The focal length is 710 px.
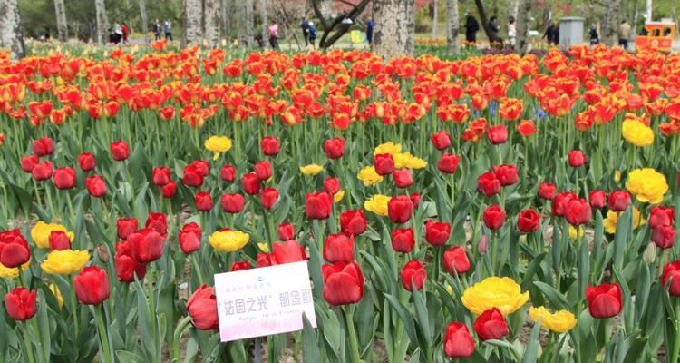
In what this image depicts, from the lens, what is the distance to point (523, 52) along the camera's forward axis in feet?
42.2

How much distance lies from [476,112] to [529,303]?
298cm

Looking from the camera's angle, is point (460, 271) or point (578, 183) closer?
point (460, 271)

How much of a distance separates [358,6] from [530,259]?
11382mm

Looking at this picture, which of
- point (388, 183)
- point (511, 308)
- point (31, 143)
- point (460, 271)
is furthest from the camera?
point (31, 143)

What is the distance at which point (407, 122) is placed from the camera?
4.31 metres

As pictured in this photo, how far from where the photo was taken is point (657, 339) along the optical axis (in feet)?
7.14

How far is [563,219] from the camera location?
304 centimetres

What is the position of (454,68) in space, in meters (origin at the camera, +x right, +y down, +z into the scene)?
(1.00, -0.98, 6.21)

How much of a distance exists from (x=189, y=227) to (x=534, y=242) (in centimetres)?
141

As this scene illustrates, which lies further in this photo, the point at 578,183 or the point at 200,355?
the point at 578,183

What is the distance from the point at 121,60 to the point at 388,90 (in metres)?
3.44

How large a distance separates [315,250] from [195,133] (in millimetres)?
2786

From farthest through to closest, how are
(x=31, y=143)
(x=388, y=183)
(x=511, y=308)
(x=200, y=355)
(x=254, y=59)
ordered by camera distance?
(x=254, y=59) → (x=31, y=143) → (x=388, y=183) → (x=200, y=355) → (x=511, y=308)

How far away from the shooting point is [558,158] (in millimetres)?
3832

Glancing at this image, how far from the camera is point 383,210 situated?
2.56m

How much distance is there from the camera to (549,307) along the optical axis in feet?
8.82

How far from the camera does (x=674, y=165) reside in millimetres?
3643

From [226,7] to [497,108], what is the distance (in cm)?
2286

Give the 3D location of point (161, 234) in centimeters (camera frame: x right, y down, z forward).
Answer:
(-55, 16, 222)

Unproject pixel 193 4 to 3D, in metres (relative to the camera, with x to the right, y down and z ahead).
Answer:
(-2.56, -3.08, 12.47)

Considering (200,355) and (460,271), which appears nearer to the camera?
(460,271)

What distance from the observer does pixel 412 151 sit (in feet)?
15.1
